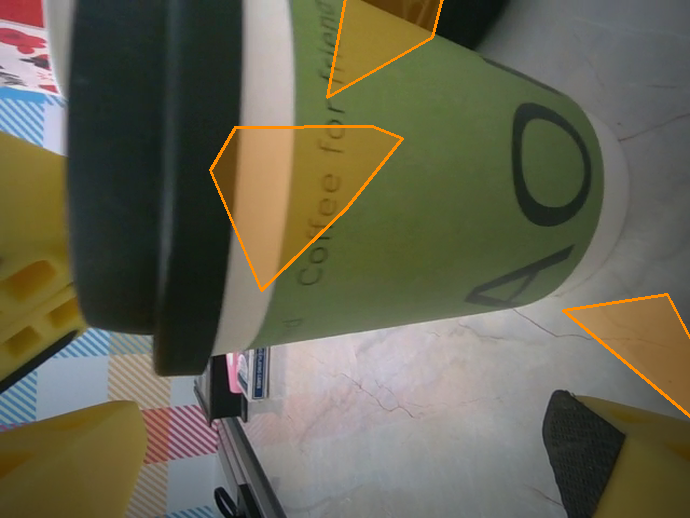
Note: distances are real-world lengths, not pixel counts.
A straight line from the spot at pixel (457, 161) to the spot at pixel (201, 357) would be 6 centimetres long.
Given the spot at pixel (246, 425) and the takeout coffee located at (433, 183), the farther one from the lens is the spot at pixel (246, 425).
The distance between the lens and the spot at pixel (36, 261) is 8 centimetres.
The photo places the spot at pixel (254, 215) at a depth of 6 centimetres.
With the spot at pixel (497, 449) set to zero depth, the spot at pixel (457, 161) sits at -7 centimetres.
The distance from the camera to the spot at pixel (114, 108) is 5 centimetres.
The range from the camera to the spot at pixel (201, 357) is 7 centimetres.
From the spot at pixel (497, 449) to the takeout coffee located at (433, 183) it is 11 centimetres.
